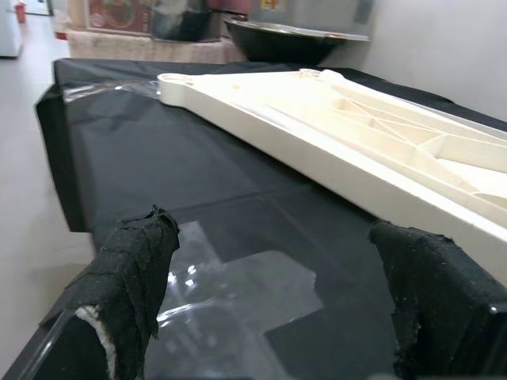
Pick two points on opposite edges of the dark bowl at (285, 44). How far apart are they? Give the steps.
Real span ≈ 27.1 cm
Edges: (232, 39), (333, 49)
Span in pixels = √((333 - 232)² + (49 - 39)²) = 101 px
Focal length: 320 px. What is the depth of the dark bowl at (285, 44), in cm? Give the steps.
Distance from the camera = focal length · real span / span in pixels = 320 · 27.1 / 101 = 85.9 cm
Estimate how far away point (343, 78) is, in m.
0.590
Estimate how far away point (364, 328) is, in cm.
18.3
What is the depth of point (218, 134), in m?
0.391
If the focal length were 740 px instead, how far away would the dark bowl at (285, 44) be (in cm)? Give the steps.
Distance from the camera = focal length · real span / span in pixels = 740 · 27.1 / 101 = 198.6 cm
